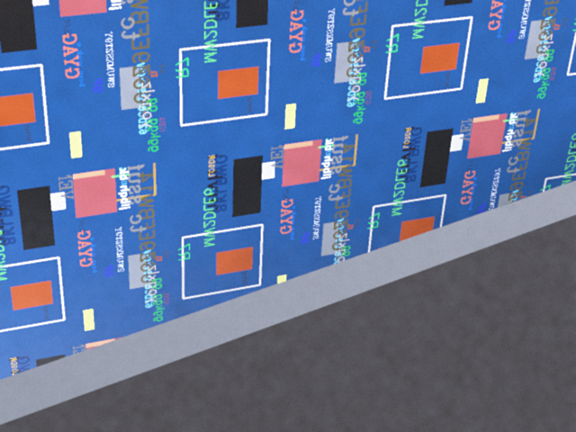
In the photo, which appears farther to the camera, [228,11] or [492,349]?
[228,11]

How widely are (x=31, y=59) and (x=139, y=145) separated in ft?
0.253

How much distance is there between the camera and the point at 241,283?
67.7cm

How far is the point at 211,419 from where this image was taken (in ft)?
1.361

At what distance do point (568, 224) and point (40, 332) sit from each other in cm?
32.0

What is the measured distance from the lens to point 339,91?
623mm

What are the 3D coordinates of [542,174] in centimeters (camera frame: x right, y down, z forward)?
(16.1, -2.6, 70.9)

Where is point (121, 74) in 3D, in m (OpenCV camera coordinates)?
(-0.085, -0.072, 0.572)

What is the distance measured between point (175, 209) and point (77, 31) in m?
0.124

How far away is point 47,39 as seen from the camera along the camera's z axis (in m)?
0.548

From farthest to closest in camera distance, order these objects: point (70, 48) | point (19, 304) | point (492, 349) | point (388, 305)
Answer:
point (19, 304) > point (70, 48) > point (492, 349) > point (388, 305)

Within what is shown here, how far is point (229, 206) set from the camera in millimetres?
642

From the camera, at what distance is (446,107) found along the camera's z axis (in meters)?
0.654

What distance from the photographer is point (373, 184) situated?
2.191ft

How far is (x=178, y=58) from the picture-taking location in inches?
22.76

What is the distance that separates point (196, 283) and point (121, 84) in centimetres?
14.4

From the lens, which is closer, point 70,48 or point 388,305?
point 388,305

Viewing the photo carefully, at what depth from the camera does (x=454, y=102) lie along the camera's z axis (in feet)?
2.145

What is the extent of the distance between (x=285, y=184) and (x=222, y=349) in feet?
0.846

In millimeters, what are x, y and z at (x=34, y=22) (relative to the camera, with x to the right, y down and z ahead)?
(-122, -94, 541)

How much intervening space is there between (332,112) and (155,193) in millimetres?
109

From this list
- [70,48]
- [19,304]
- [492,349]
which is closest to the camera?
[492,349]

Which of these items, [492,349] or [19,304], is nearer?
[492,349]
